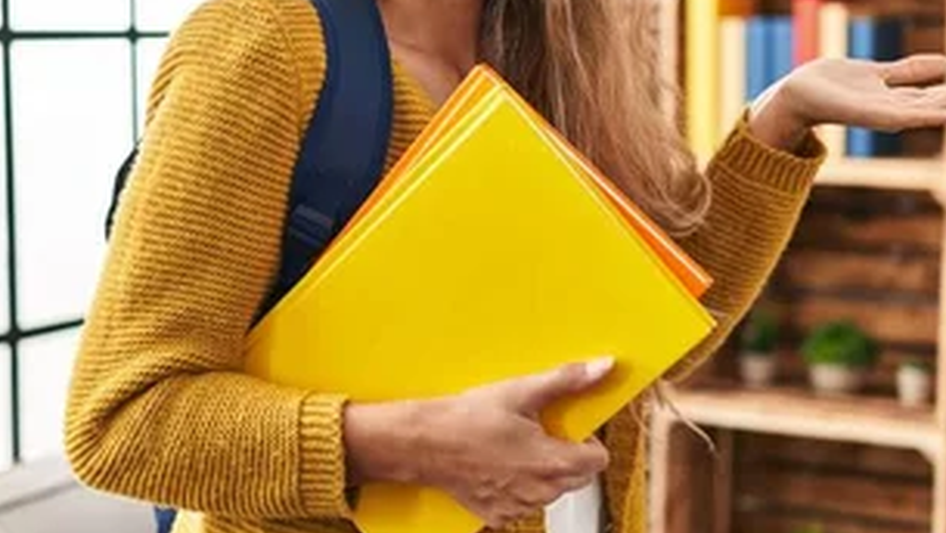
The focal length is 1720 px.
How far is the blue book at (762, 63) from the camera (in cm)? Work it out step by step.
Edges: (753, 15), (752, 103)
Physical size ≈ 17.9 cm
Apparent size = sqrt((753 - 752)^2 + (103 - 15)^2) = 88 px
Depth = focal length * physical size / apparent size = 1720 * 17.9 / 88 = 349.9 cm
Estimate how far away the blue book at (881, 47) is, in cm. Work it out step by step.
Edges: (876, 16), (873, 157)
Physical size ≈ 28.5 cm
Apparent size = sqrt((876 - 873)^2 + (157 - 16)^2) = 141 px
Depth = focal length * physical size / apparent size = 1720 * 28.5 / 141 = 347.7 cm
